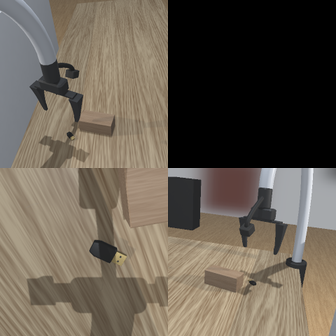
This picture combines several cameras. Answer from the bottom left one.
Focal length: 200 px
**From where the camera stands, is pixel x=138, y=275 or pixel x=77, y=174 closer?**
pixel x=77, y=174

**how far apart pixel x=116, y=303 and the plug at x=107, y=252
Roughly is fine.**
7 cm

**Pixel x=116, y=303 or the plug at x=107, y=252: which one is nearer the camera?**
the plug at x=107, y=252

